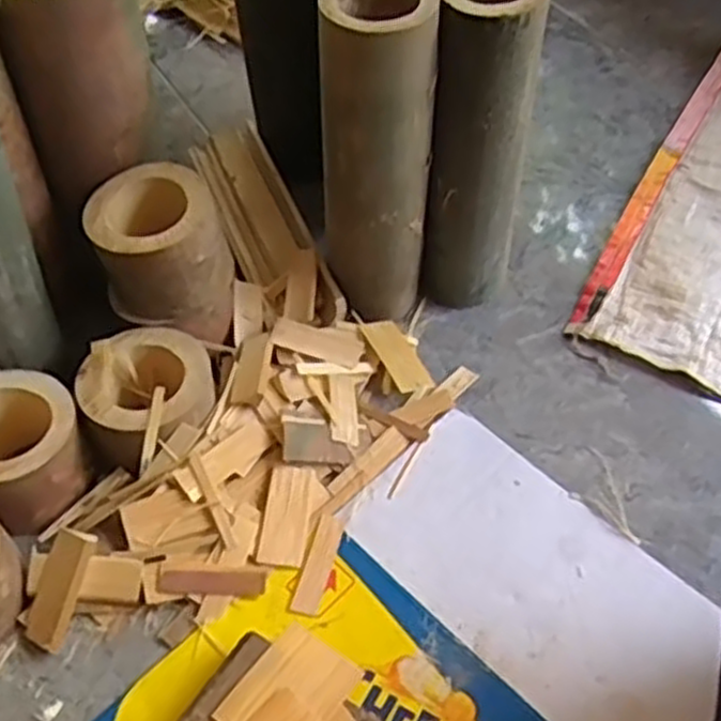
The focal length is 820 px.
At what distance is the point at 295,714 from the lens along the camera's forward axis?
1.592 ft

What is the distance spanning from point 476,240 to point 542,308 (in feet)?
0.377

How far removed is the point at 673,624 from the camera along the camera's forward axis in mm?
546

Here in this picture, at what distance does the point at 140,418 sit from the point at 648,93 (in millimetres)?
708

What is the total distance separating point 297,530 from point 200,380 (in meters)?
0.129

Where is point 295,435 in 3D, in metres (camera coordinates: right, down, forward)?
(-0.047, 0.056, 0.610)

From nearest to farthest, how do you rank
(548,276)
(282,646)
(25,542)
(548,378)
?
(282,646) < (25,542) < (548,378) < (548,276)

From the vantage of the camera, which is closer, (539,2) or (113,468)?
(539,2)

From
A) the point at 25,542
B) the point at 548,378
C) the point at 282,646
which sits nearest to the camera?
the point at 282,646

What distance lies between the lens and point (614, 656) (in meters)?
0.534

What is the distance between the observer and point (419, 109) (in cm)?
56.5

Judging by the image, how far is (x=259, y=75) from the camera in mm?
771

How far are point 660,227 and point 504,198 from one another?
0.223 metres

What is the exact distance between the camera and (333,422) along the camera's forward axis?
62.7 cm

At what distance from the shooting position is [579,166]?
86.6 centimetres

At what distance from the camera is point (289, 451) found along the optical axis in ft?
1.989

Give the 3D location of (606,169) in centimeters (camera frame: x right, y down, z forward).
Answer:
(26.6, -20.7, 86.7)

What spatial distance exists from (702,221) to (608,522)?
361 millimetres

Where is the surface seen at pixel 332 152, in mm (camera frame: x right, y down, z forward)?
(-20, -153, 598)

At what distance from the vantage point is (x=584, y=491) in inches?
24.15

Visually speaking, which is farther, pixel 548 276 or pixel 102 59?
pixel 548 276

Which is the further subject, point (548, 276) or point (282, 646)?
point (548, 276)

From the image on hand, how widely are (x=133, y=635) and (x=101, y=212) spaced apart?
0.297m
